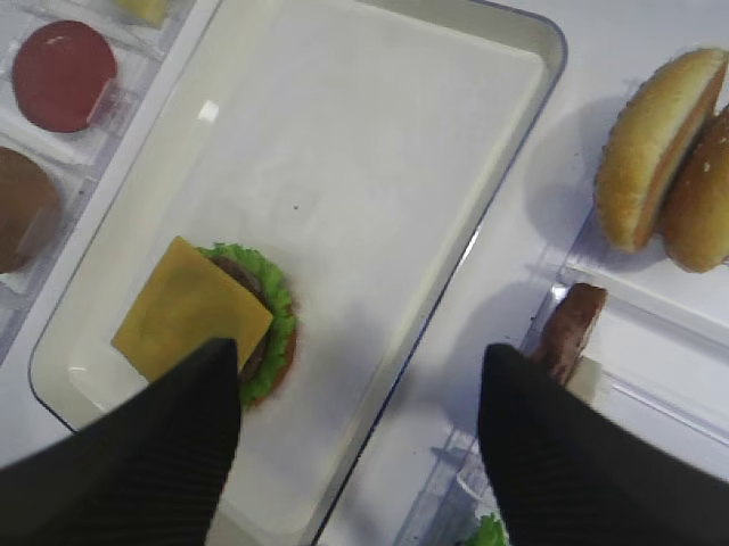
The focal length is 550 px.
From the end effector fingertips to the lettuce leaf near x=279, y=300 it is 232 mm.
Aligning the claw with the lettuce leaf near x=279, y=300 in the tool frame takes 53 mm left and 86 mm down.
